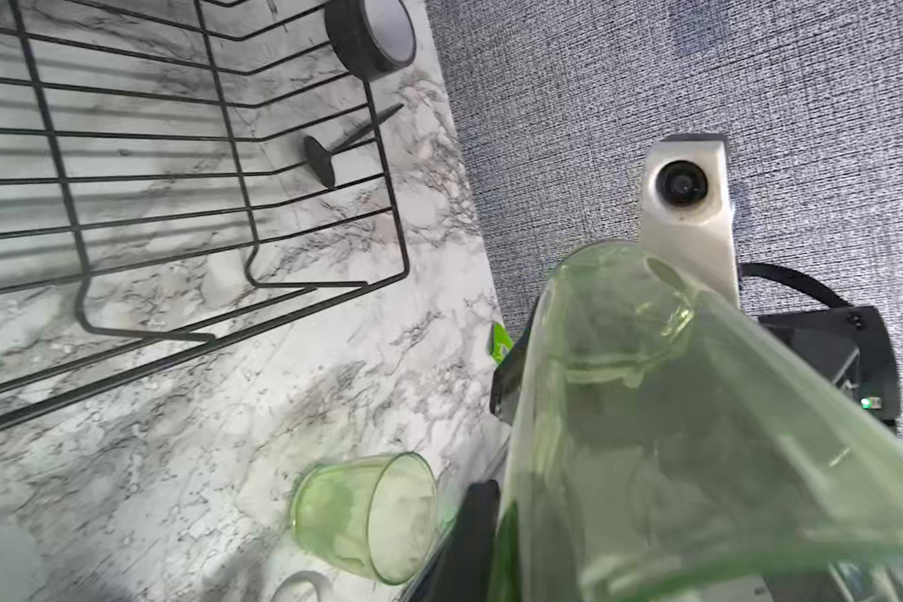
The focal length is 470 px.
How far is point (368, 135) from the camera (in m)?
0.522
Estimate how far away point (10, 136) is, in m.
0.256
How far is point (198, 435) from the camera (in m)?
0.319
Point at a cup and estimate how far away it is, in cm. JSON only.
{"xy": [362, 507], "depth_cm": 32.6}
